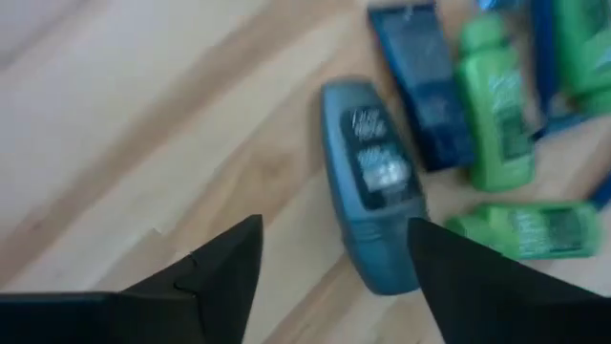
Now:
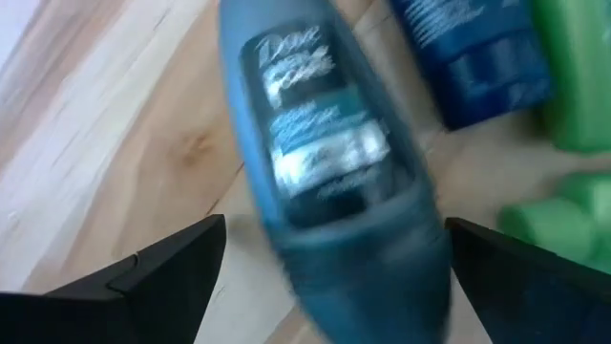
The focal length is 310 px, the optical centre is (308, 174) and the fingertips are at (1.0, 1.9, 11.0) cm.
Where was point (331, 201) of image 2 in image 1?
[388, 198]
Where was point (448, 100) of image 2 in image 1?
[429, 156]
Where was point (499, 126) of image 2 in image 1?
[449, 175]
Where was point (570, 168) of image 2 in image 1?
[480, 200]
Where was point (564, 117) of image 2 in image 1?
[479, 173]
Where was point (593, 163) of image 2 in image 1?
[491, 198]
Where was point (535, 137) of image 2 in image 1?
[465, 182]
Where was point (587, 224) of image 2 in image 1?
[486, 228]
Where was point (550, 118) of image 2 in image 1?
[472, 173]
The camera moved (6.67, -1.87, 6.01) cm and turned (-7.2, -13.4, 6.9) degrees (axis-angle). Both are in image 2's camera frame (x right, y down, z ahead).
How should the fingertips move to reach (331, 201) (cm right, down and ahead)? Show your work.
Match in image 1: (388, 198)
Lens distortion: small
Without the rotation = (388, 198) rotated by (7.2, 13.4, -6.9) degrees = (472, 144)
Parallax in x = 472 - 331 = 141 px
Pixels from centre = 472 - 308 = 164 px
Depth = (focal length * move right - pixels from centre * move ahead) / parallax = (310 * 6.67 - 164 * 6.01) / 141 = (2067.7 - 985.64) / 141 = 1082.06 / 141 = 7.7 cm
Right of the camera = (x - centre x) * depth / focal length = (331 - 308) * 7.7 / 310 = 0.6 cm
Down from the camera = (y - centre y) * depth / focal length = (201 - 174) * 7.7 / 310 = 0.7 cm
From the fingertips = (right, down, depth) - fingertips = (0.6, 0.7, 7.7) - (1.0, 1.9, 11.0) = (-0.4, -1.2, -3.3) cm
Is that point where the fingertips would close? no
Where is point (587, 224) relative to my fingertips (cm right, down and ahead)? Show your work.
Match in image 1: (486, 228)
Lens distortion: small
Without the rotation = (486, 228) rotated by (7.2, 13.4, -6.9) degrees = (601, 164)
Parallax in y = 164 - 224 = -60 px
Pixels from centre = 164 - 174 = -10 px
Depth = (focal length * move down - pixels from centre * move ahead) / parallax = (310 * (-1.87) - (-10) * 6.01) / (-60) = (-579.7 - (-60.1)) / (-60) = -519.6 / (-60) = 8.7 cm
Right of the camera = (x - centre x) * depth / focal length = (587 - 308) * 8.7 / 310 = 7.8 cm
Down from the camera = (y - centre y) * depth / focal length = (224 - 174) * 8.7 / 310 = 1.4 cm
From the fingertips = (right, down, depth) - fingertips = (7.8, 1.4, 8.7) - (1.0, 1.9, 11.0) = (6.8, -0.5, -2.3) cm
Is that point where the fingertips would close? no
